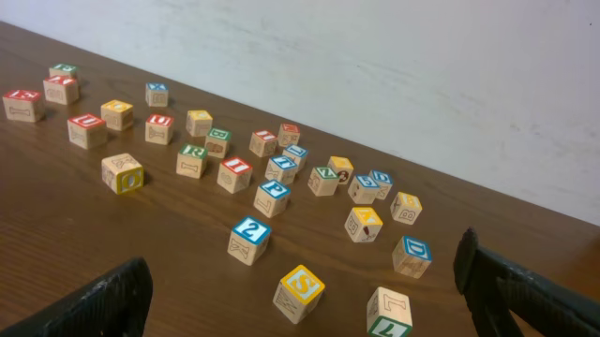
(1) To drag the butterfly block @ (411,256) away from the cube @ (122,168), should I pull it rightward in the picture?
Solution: yes
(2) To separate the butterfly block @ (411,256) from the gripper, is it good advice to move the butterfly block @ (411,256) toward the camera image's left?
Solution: no
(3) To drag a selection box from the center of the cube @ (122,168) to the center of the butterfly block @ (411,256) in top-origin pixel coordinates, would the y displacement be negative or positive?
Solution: positive
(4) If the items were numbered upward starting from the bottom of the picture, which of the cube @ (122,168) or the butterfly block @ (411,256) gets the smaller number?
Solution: the butterfly block
